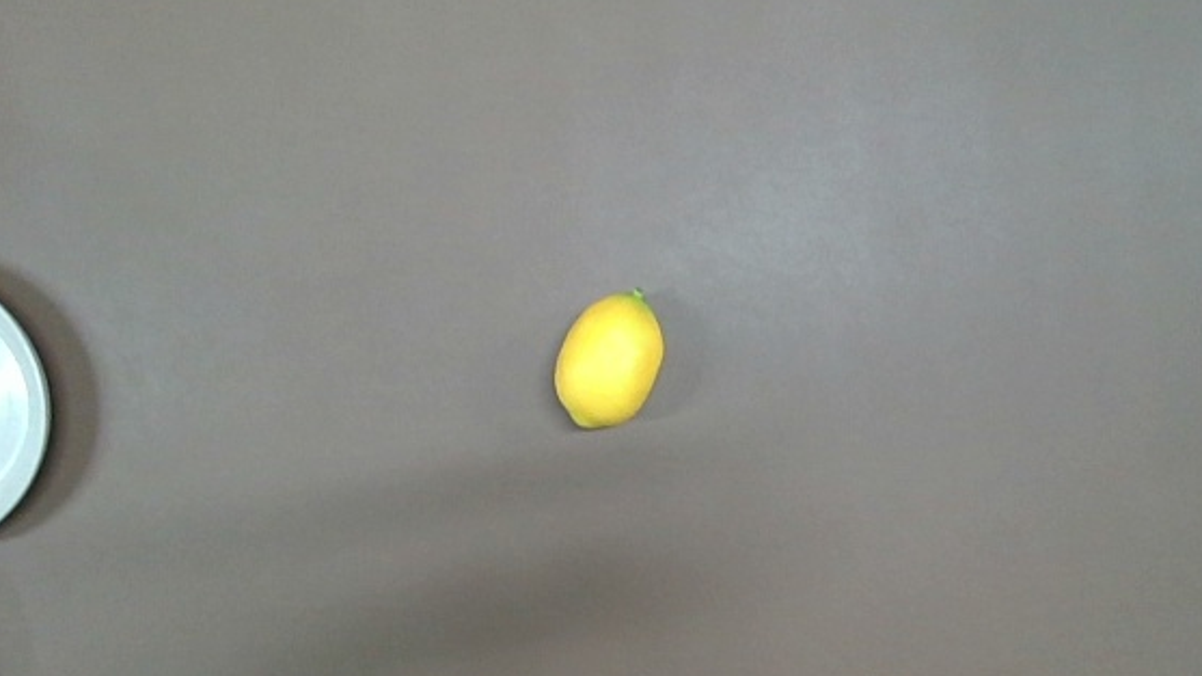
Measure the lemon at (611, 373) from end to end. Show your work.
True size ~ 7.6 cm
Edge pixels: (597, 302), (621, 423)
Size in the image = sqrt((621 - 597)**2 + (423 - 302)**2) = 123 px
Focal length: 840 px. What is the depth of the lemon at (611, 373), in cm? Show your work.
Depth = focal length * true size / size in the image = 840 * 7.6 / 123 = 51.9 cm
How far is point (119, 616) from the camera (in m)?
0.57
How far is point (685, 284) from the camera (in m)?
0.55
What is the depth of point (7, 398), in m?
0.55
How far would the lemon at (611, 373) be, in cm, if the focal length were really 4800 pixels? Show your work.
Depth = focal length * true size / size in the image = 4800 * 7.6 / 123 = 296.6 cm
